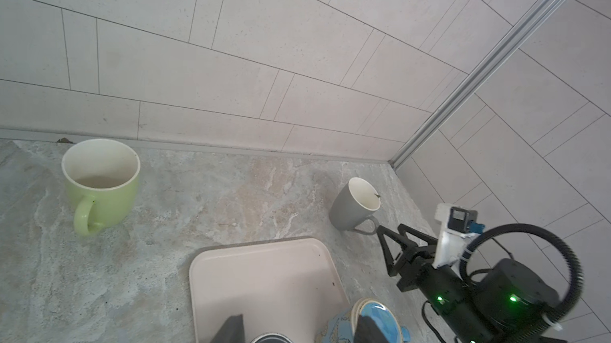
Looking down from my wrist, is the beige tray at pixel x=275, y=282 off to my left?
Yes.

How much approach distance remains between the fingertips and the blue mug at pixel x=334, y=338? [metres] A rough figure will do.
Roughly 0.18 metres.

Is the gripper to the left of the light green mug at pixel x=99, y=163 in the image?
No.

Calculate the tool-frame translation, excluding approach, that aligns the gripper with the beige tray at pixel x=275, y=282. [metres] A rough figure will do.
0.04 metres to the left / 0.28 metres down.

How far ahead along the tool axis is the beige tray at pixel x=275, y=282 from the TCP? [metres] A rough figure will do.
Roughly 0.28 metres.

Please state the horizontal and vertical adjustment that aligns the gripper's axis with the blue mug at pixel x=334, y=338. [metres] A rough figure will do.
0.05 metres to the right / 0.28 metres down.

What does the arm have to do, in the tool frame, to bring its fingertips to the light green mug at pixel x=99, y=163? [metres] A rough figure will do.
0.28 metres to the left / 0.07 metres down / 0.29 metres forward.

